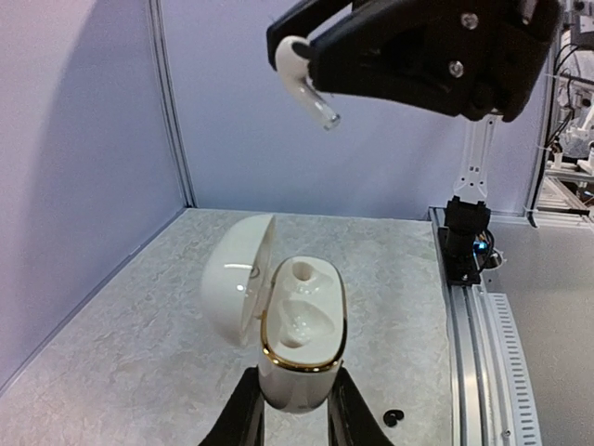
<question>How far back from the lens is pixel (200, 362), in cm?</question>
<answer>44.1cm.</answer>
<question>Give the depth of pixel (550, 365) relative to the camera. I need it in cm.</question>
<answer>33.7cm.</answer>
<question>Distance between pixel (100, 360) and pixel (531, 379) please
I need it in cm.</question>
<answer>69.0cm.</answer>
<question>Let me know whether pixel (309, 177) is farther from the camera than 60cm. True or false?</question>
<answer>True.</answer>
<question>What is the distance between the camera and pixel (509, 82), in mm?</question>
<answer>101mm.</answer>
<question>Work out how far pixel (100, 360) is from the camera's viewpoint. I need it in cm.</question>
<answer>43.9cm.</answer>
